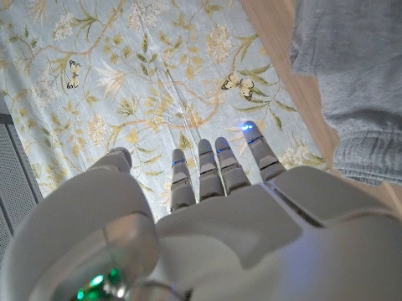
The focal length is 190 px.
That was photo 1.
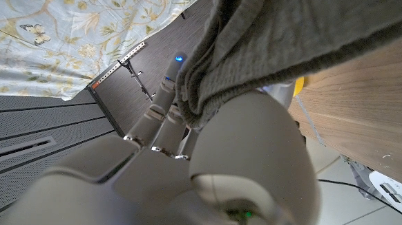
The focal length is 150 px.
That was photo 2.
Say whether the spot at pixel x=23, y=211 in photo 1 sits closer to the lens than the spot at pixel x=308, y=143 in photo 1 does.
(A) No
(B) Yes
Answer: A
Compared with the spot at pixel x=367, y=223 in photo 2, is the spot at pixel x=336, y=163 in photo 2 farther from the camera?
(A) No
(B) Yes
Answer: B
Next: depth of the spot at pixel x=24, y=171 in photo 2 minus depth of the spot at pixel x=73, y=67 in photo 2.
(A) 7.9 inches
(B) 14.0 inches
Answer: B
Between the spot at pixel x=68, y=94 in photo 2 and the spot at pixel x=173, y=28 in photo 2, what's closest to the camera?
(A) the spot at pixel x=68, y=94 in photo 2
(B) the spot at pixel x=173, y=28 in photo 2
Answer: A
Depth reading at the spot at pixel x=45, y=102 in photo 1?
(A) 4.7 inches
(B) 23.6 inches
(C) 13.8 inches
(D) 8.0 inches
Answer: B
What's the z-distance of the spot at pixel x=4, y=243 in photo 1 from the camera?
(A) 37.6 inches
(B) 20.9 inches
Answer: A
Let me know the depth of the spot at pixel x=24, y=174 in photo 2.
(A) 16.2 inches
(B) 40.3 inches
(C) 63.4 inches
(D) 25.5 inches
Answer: B
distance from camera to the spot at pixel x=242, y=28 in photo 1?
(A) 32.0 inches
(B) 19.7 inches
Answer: B
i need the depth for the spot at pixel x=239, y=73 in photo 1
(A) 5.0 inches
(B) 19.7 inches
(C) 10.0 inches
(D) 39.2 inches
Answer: B
